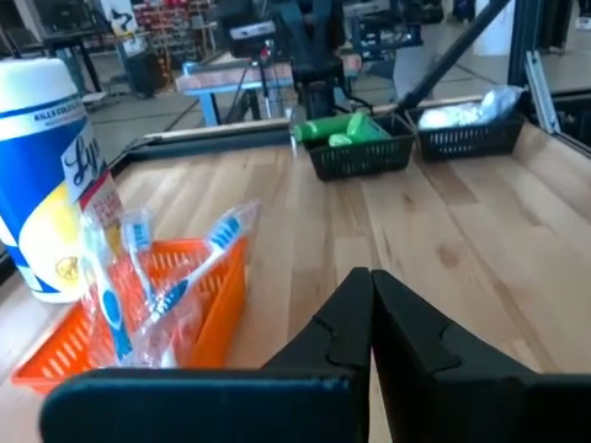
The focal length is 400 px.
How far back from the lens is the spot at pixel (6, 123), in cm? Along the camera's viewing axis, the spot at pixel (6, 123) is 32.6 centimeters out.
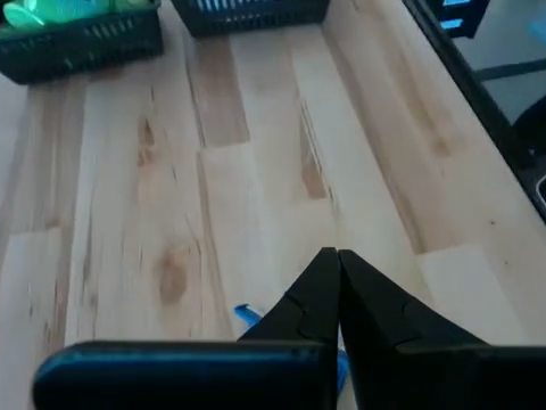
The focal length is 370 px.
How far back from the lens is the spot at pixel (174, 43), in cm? Along the camera's viewing axis, the spot at pixel (174, 43) is 36.7 centimeters out.
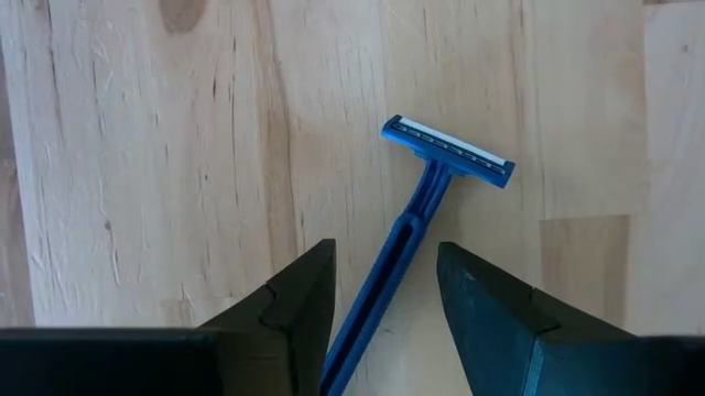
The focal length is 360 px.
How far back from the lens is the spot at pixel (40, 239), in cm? Along the camera's viewing axis, the spot at pixel (40, 239) is 12.7 centimeters out.
